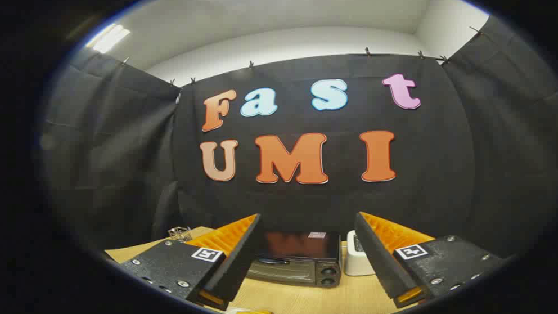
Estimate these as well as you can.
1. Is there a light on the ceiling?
Yes, there is a bright light on the ceiling at the upper left.
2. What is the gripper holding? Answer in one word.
Nothing
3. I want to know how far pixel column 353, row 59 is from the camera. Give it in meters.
0.869m.
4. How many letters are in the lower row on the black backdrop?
There are three letters in the lower row.
